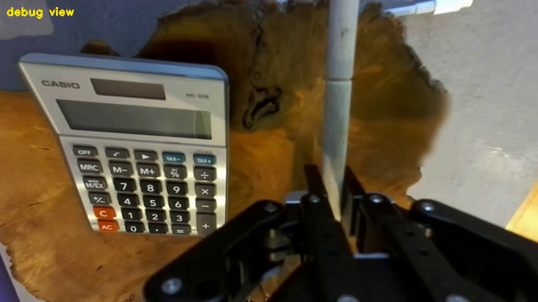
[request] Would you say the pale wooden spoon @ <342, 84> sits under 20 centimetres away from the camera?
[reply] yep
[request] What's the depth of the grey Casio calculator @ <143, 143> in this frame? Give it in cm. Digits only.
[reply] 18
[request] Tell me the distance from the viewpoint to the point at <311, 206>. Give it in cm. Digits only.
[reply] 12
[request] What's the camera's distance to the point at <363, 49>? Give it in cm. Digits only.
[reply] 15
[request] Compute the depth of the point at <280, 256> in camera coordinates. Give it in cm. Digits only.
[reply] 12
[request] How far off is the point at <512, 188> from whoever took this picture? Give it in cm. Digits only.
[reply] 23
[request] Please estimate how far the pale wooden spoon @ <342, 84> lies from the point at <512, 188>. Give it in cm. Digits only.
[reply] 18
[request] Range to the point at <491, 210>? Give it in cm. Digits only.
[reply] 24
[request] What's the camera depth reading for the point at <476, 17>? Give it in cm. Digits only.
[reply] 18
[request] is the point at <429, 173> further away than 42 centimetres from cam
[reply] nope
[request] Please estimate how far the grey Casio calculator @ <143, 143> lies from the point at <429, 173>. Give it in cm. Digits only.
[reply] 20
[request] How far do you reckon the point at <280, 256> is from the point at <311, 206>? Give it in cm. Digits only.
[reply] 2
